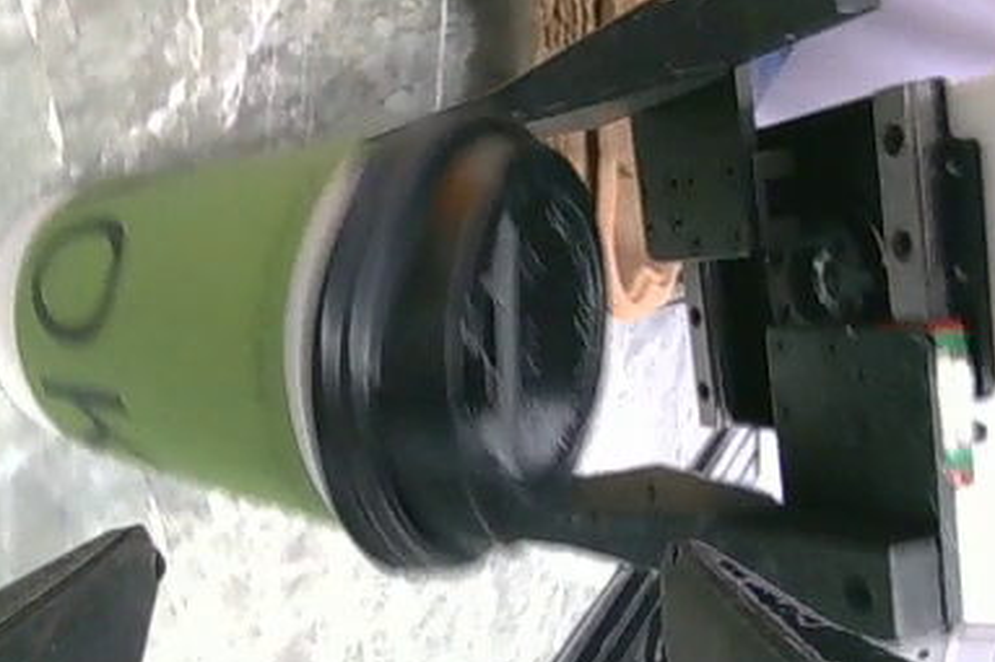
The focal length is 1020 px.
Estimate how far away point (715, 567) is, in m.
0.127
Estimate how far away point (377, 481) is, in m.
0.172
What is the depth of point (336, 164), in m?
0.180
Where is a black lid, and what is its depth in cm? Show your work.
Location: (461, 331)
Endpoints: (439, 564), (480, 114)
Size in the image = √((480 − 439)² + (564 − 114)²) = 452 px
Real size ≈ 8.1 cm
Distance = focal length × real size ÷ size in the image = 1020 × 8.1 ÷ 452 = 18.3 cm
